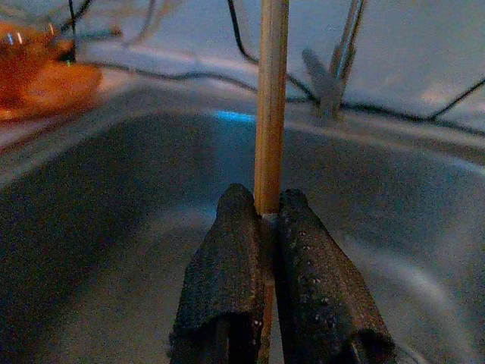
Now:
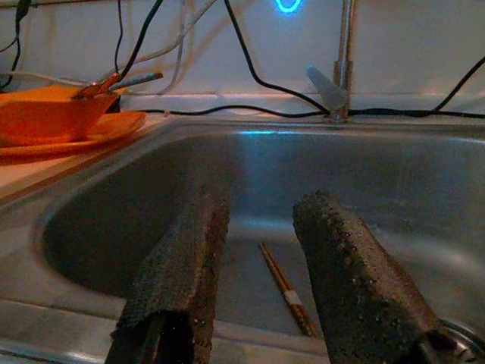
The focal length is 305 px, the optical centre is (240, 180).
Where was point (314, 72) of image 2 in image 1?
[310, 53]
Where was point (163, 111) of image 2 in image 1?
[127, 69]
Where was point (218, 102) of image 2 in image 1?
[195, 68]
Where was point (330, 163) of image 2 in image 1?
[311, 162]
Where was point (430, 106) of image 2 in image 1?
[428, 112]
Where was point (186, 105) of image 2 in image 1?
[157, 64]
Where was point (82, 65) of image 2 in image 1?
out of view
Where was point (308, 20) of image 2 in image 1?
out of view
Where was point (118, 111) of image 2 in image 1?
[72, 59]
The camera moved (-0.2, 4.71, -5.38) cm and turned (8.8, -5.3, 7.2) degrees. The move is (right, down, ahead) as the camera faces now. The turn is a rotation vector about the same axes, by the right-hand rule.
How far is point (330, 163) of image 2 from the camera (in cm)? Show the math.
Match in image 1: (311, 162)
Lens distortion: small
Corrected for the turn = (311, 162) rotated by (-8.8, 5.3, -7.2) degrees = (342, 198)
Shift in y = 198 - 163 = 35 px
Pixels from centre = 198 - 180 = 18 px
Depth = (focal length × move down - pixels from centre × move ahead) / shift = (305 × 4.71 - 18 × (-5.38)) / 35 = (1436.55 - (-96.84)) / 35 = 1533.39 / 35 = 43.8 cm
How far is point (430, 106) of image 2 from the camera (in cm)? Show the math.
Match in image 1: (428, 112)
Lens distortion: small
Corrected for the turn = (428, 112) rotated by (-8.8, 5.3, -7.2) degrees = (455, 132)
Shift in y = 132 - 106 = 26 px
Pixels from centre = 132 - 180 = -48 px
Depth = (focal length × move down - pixels from centre × move ahead) / shift = (305 × 4.71 - (-48) × (-5.38)) / 26 = (1436.55 - 258.24) / 26 = 1178.31 / 26 = 45.3 cm
